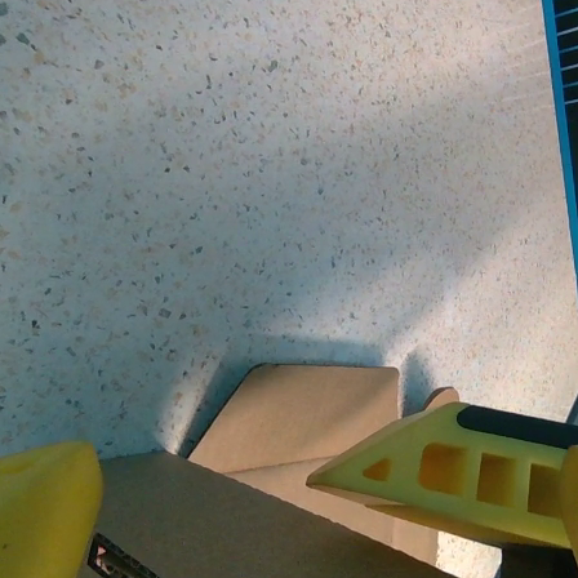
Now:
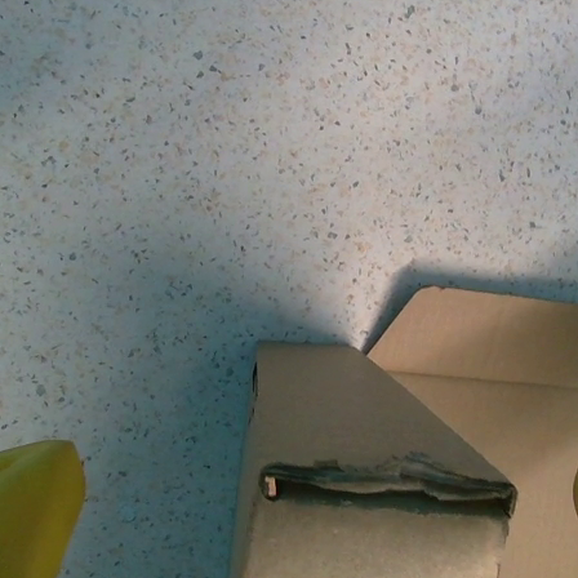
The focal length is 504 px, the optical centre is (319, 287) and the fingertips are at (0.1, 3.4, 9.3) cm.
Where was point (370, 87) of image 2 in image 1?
[227, 135]
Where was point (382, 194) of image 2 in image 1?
[226, 266]
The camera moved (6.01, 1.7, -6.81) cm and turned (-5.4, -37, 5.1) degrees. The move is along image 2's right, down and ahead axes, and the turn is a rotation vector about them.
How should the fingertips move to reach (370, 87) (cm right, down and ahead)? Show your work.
Match in image 1: (227, 135)
Lens distortion: small
Without the rotation = (227, 135) rotated by (5.4, 37, -5.1) degrees = (556, 57)
Shift in x = 556 - 370 = 186 px
Pixels from centre = 556 - 319 = 237 px
Depth = (focal length × move right - pixels from centre × move ahead) / shift = (504 × 6.01 - 237 × (-6.81)) / 186 = (3029.04 - (-1613.97)) / 186 = 4643.01 / 186 = 25.0 cm
Right of the camera = (x - centre x) × depth / focal length = (370 - 319) × 25.0 / 504 = 2.5 cm
Down from the camera = (y - centre y) × depth / focal length = (87 - 287) × 25.0 / 504 = -9.9 cm
Offset = (right, down, depth) - fingertips = (2.5, -9.9, 25.0) - (0.1, 3.4, 9.3) = (2.4, -13.3, 15.7) cm
Between the fingers? no
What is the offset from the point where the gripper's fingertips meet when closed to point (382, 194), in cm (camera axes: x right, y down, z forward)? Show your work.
Match in image 1: (226, 266)
Lens distortion: small
Without the rotation = (226, 266) rotated by (5.4, 37, -5.1) degrees = (567, 205)
Shift in x = 567 - 382 = 185 px
Pixels from centre = 567 - 319 = 248 px
Depth = (focal length × move right - pixels from centre × move ahead) / shift = (504 × 6.01 - 248 × (-6.81)) / 185 = (3029.04 - (-1688.88)) / 185 = 4717.92 / 185 = 25.5 cm
Right of the camera = (x - centre x) × depth / focal length = (382 - 319) × 25.5 / 504 = 3.2 cm
Down from the camera = (y - centre y) × depth / focal length = (194 - 287) × 25.5 / 504 = -4.7 cm
Offset = (right, down, depth) - fingertips = (3.2, -4.7, 25.5) - (0.1, 3.4, 9.3) = (3.1, -8.1, 16.2) cm
Between the fingers? no
